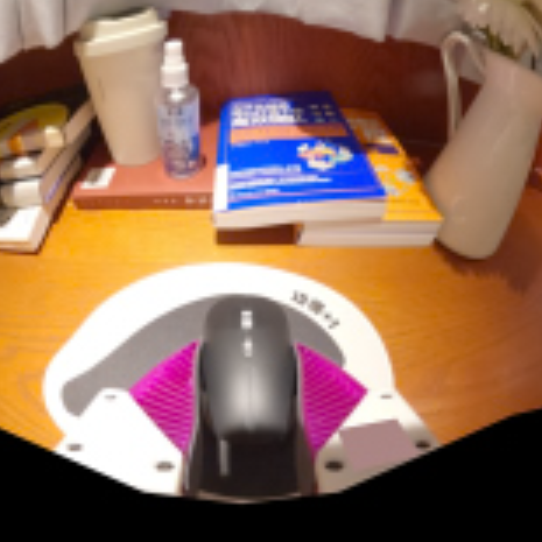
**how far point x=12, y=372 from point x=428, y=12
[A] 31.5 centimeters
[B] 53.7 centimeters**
[B] 53.7 centimeters

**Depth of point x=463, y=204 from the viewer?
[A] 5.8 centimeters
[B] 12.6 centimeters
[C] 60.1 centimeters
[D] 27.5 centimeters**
[D] 27.5 centimeters

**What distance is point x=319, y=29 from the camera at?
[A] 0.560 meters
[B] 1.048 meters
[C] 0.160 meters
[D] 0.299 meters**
[D] 0.299 meters

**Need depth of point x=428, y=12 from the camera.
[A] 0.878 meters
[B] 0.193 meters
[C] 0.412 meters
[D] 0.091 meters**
[B] 0.193 meters

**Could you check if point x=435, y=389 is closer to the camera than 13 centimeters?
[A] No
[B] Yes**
[A] No

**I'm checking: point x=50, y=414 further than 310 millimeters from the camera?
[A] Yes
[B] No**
[B] No

